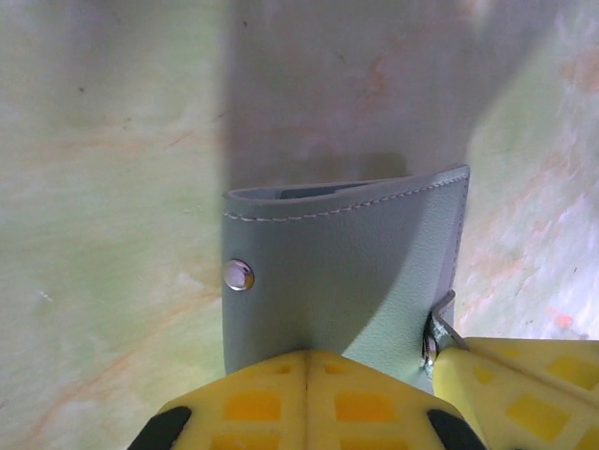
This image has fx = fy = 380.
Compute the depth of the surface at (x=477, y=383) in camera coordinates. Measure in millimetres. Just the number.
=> 89
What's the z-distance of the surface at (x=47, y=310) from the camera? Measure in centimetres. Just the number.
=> 6.6
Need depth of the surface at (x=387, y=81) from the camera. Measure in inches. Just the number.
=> 4.0
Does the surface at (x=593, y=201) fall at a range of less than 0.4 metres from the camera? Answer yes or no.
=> yes
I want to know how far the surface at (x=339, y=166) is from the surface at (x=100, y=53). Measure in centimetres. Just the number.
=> 5.8
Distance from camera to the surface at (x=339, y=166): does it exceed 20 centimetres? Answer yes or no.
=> no
